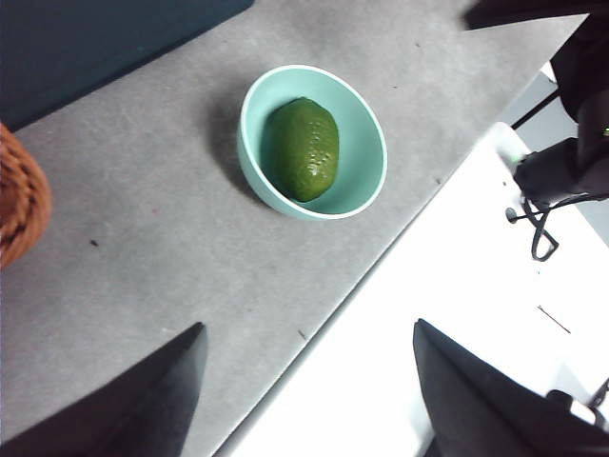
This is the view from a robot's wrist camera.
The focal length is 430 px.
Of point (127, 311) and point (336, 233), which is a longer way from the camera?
point (336, 233)
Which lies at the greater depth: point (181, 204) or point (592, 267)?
point (592, 267)
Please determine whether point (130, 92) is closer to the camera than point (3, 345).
nope
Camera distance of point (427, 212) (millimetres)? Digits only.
424
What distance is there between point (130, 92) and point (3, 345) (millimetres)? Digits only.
184
